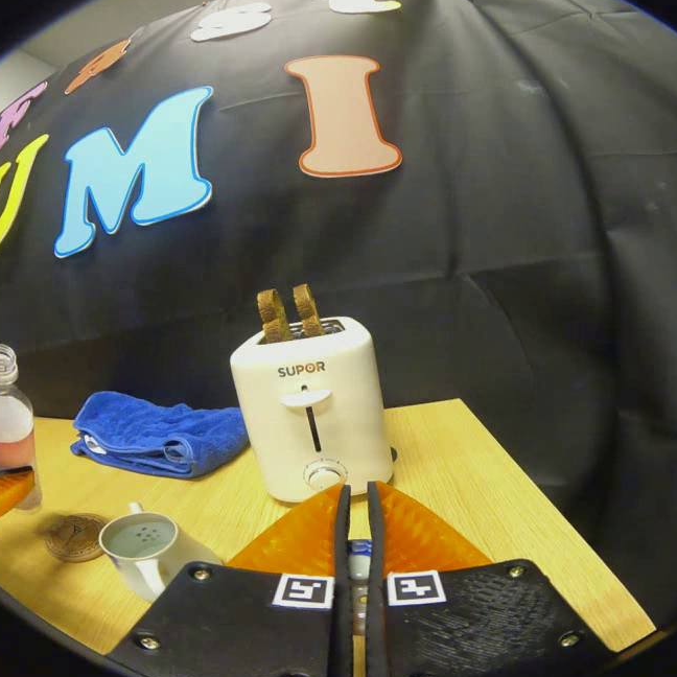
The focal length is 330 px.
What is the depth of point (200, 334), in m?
0.46
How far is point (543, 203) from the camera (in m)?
0.36
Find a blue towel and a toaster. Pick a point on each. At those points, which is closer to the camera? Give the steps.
Blue towel: at (173, 442), depth ≈ 32.7 cm
Toaster: at (304, 379), depth ≈ 24.0 cm
Comparison: 24.0 < 32.7
Closer to the camera: toaster
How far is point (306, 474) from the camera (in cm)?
25.0
